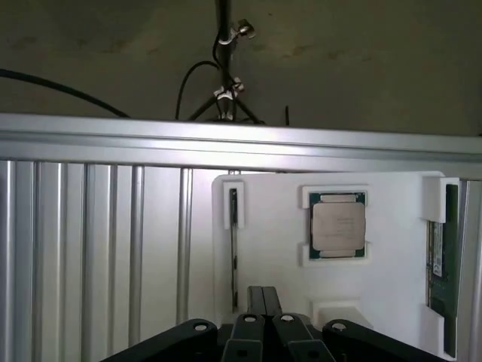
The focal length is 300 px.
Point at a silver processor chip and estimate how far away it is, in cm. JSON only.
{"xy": [339, 222], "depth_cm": 23.1}
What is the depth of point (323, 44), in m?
1.12
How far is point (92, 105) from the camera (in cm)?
107.3
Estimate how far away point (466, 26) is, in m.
1.16
